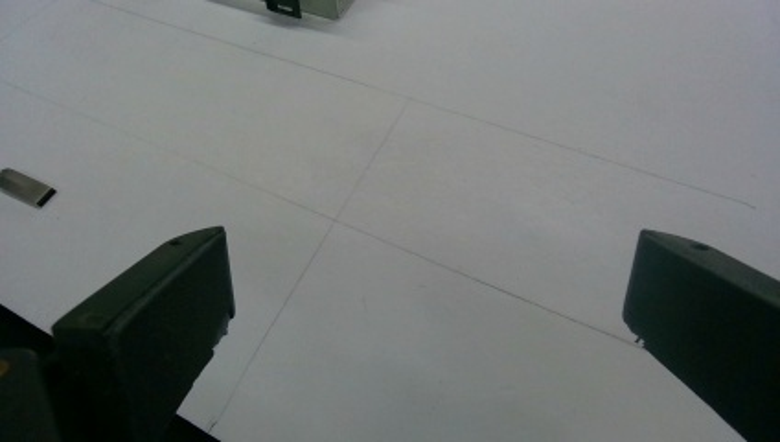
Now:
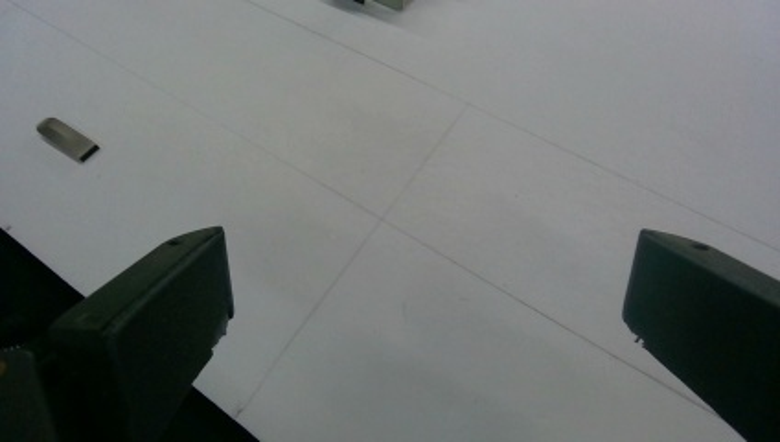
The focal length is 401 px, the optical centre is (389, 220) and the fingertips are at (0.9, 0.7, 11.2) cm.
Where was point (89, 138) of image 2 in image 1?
[44, 183]
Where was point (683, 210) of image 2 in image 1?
[626, 171]
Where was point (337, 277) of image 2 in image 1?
[297, 281]
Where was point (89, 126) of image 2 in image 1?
[43, 171]
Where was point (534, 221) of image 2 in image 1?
[483, 202]
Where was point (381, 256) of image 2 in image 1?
[338, 256]
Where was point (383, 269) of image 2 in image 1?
[341, 268]
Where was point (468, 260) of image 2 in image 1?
[422, 248]
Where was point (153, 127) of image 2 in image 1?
[107, 164]
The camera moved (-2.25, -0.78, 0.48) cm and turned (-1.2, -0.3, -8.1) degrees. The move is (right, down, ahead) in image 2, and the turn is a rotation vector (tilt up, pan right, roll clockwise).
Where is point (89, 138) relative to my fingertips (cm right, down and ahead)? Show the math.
Same point in image 1: (44, 183)
Lens distortion: small
Without the rotation = (44, 183) rotated by (1.2, 0.3, 8.1) degrees = (56, 127)
Parallax in x = 56 - 89 = -33 px
Pixels from centre = 56 - 389 = -333 px
Depth = (focal length * move right - pixels from centre * move ahead) / parallax = (401 * (-2.25) - (-333) * 0.48) / (-33) = (-902.25 - (-159.84)) / (-33) = -742.41 / (-33) = 22.5 cm
Right of the camera ~ -17.0 cm
Down from the camera ~ -4.7 cm
Offset = (right, down, depth) - fingertips = (-17.0, -4.7, 22.5) - (0.9, 0.7, 11.2) = (-17.9, -5.4, 11.3) cm
Between the fingers? no
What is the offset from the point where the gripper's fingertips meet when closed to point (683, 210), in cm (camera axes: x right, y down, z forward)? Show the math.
Same point in image 1: (626, 171)
Lens distortion: small
Without the rotation = (626, 171) rotated by (1.2, 0.3, 8.1) degrees = (634, 197)
Parallax in x = 634 - 683 = -49 px
Pixels from centre = 634 - 389 = 245 px
Depth = (focal length * move right - pixels from centre * move ahead) / parallax = (401 * (-2.25) - 245 * 0.48) / (-49) = (-902.25 - 117.6) / (-49) = -1019.85 / (-49) = 20.8 cm
Right of the camera ~ 15.4 cm
Down from the camera ~ -0.5 cm
Offset = (right, down, depth) - fingertips = (15.4, -0.5, 20.8) - (0.9, 0.7, 11.2) = (14.5, -1.2, 9.6) cm
Between the fingers? no
